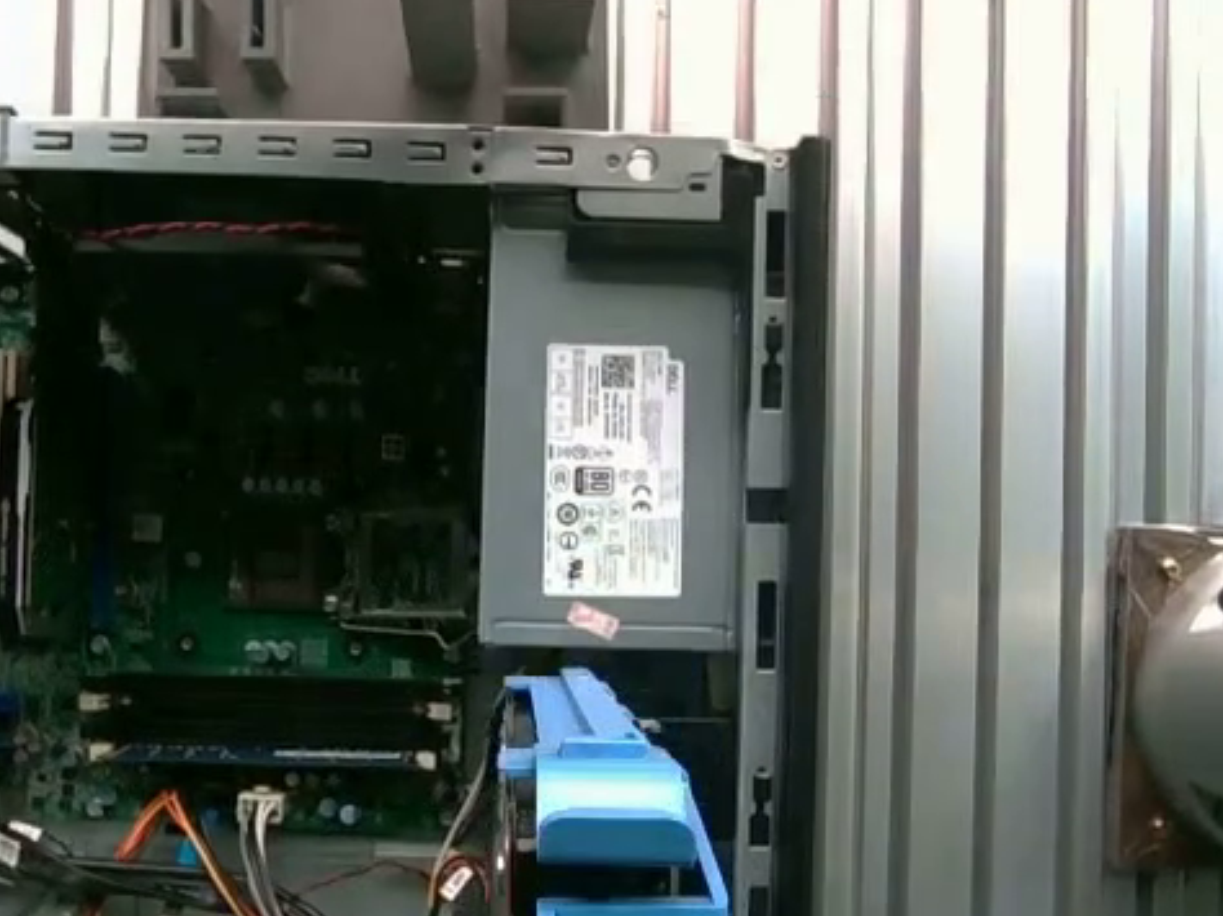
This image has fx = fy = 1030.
Operator: How much does the power supply seen at 617,465 measure along its longest side?
Robot: 12cm
Operator: How wide does the power supply seen at 617,465 measure?
Robot: 8cm
Operator: Farther one, the disk seen at 602,891 or the power supply seen at 617,465?
Robot: The power supply
